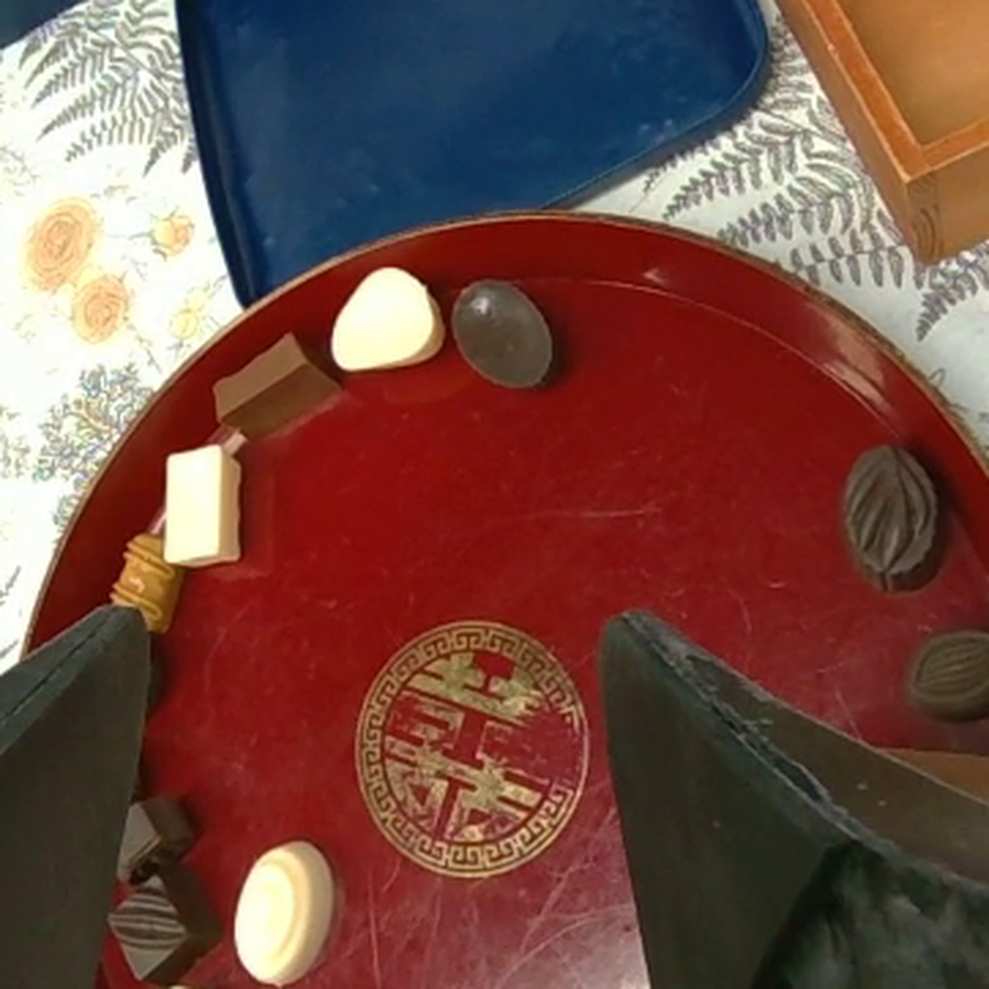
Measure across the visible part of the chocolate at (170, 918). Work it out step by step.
Physical size ≈ 2.9 cm
Edge pixels: (130, 959), (201, 888)
Size in the image = √((201 − 130)² + (959 − 888)²) = 100 px
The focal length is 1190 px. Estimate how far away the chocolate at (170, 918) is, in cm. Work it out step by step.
Distance from the camera = focal length × physical size / size in the image = 1190 × 2.9 / 100 = 34.5 cm
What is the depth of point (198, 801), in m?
0.366
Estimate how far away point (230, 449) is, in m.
0.393
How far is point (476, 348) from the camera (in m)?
0.340
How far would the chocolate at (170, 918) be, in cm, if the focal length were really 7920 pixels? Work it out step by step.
Distance from the camera = focal length × physical size / size in the image = 7920 × 2.9 / 100 = 229.7 cm
